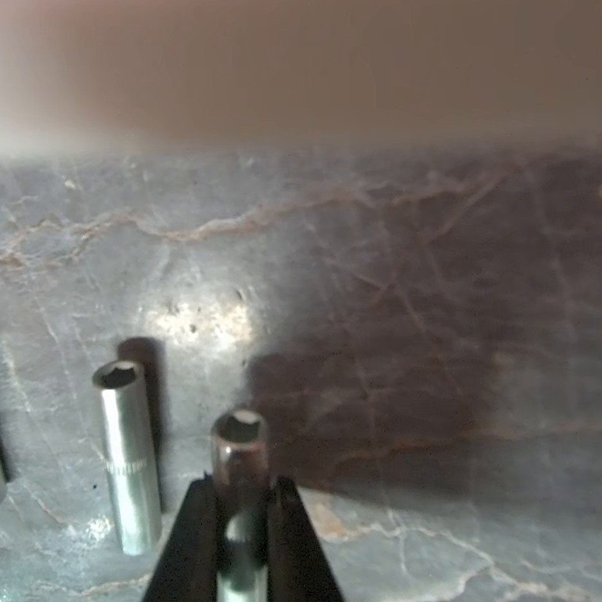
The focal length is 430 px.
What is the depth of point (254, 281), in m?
0.090
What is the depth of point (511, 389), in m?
0.083
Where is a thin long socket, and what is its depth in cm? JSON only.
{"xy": [120, 386], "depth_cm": 9.8}
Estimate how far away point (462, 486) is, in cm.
9.2
